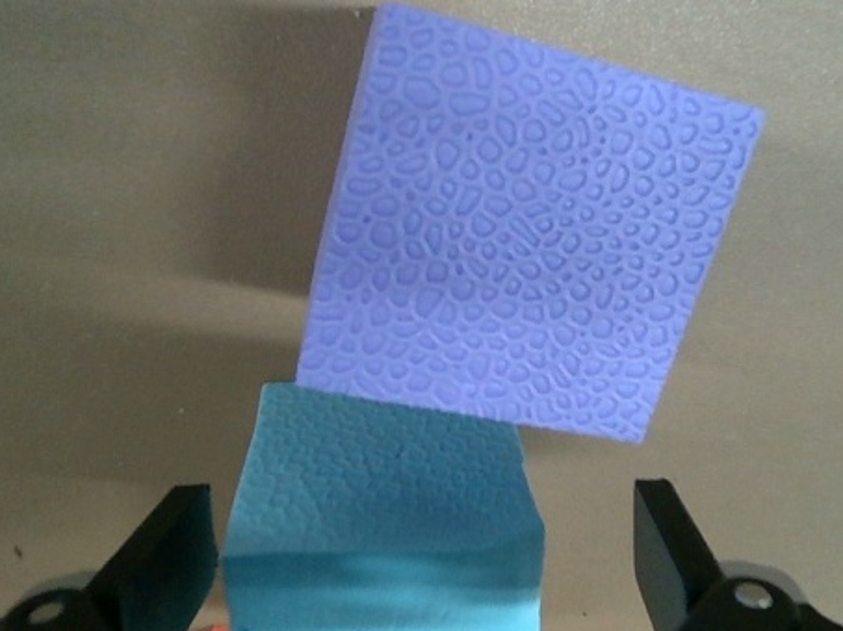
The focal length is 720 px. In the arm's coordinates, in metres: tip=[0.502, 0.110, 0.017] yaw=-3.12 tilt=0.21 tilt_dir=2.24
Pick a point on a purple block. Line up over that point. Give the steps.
Purple block: pixel (526, 249)
Going straight down, the gripper lands at: (425, 501)
Offset right in the picture ≈ 0.013 m
Offset up in the picture ≈ 0.074 m
Picture right, in the arm's axes = (cos(yaw), sin(yaw)) = (cos(-3.12), sin(-3.12)) = (-1.000, -0.022)
Picture up, in the arm's axes = (-sin(yaw), cos(yaw)) = (0.022, -1.000)
Move = offset right * picture right + offset up * picture up = 0.013 * (-1.000, -0.022) + 0.074 * (0.022, -1.000) = (-0.011, -0.074) m
New position = tip + move = (0.502, 0.110) + (-0.011, -0.074) = (0.491, 0.036) m
Length of the move = sqrt((-0.011)^2 + (-0.074)^2) = 0.075 m
Already lined up (within 0.02 m)? 0.075 >= 0.02, so no
